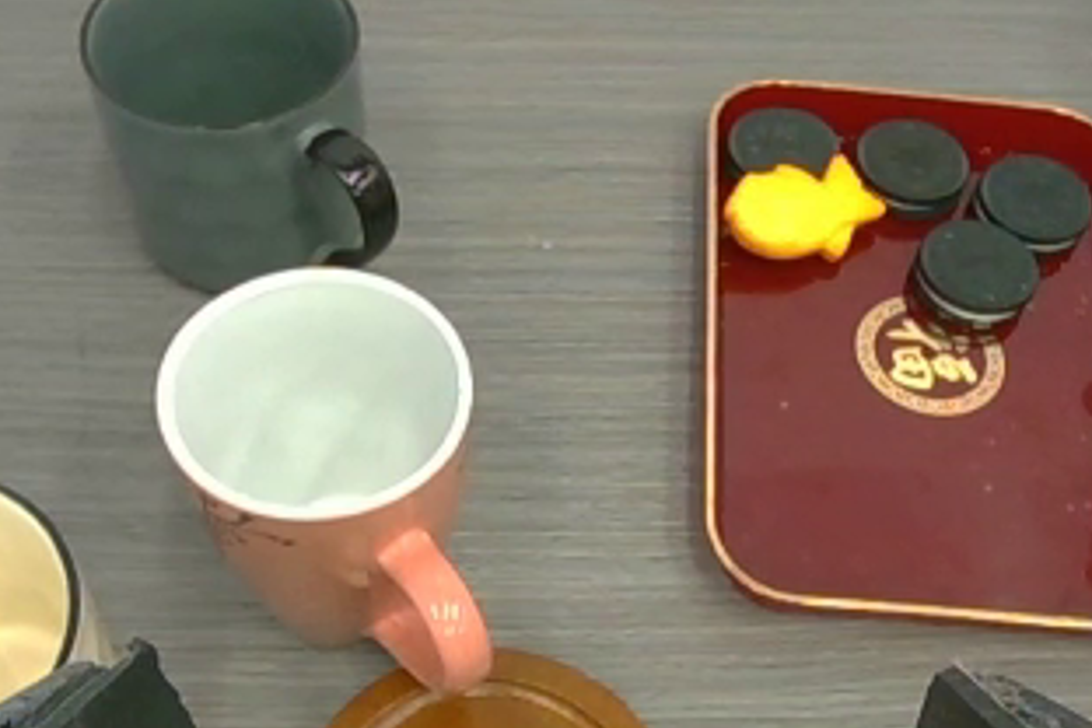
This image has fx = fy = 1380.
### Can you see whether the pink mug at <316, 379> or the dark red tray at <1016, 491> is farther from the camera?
the dark red tray

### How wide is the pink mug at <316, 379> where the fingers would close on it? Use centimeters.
6.6 centimeters

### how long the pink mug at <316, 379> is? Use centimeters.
10.8 centimeters

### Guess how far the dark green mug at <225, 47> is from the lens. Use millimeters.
488 millimeters

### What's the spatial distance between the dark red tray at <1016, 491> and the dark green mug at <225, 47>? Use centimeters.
32.0 centimeters

